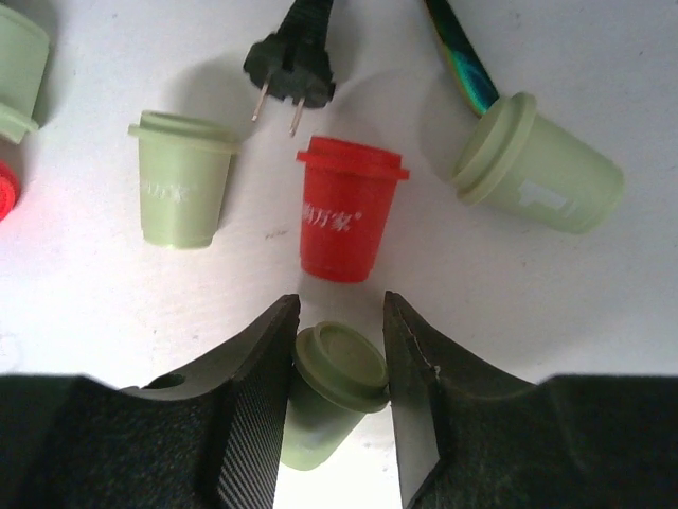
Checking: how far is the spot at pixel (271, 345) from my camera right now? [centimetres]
9.9
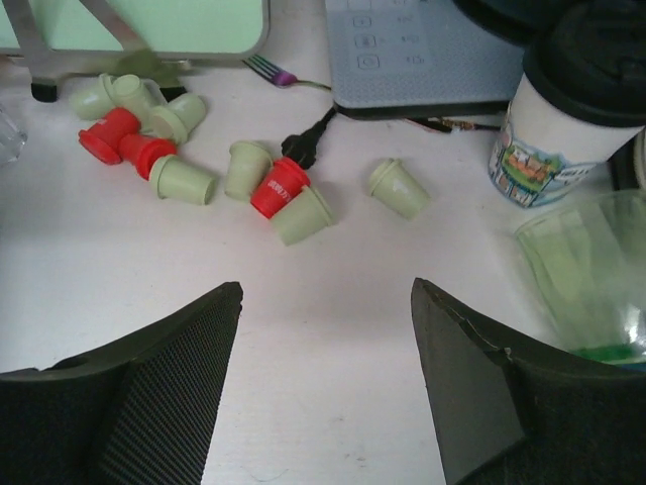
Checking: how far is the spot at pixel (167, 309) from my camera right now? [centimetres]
28.2
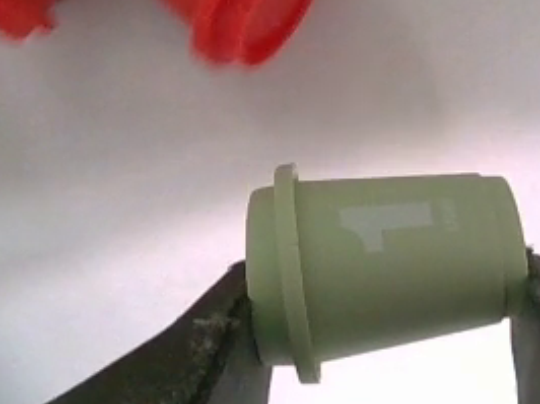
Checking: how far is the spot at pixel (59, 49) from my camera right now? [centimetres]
18.6
